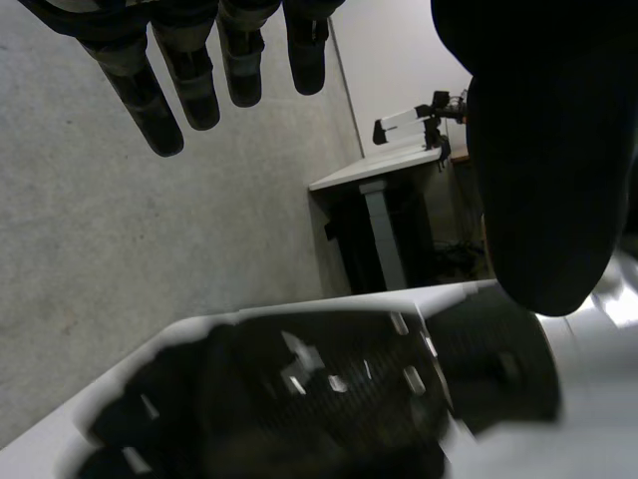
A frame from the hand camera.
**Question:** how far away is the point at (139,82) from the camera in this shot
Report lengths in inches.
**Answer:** 6.0in

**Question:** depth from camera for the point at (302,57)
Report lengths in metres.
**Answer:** 0.177m

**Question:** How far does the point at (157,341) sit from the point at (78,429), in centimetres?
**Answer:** 25.4cm

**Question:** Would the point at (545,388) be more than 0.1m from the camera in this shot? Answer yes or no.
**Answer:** yes

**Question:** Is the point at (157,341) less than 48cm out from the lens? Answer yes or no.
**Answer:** no

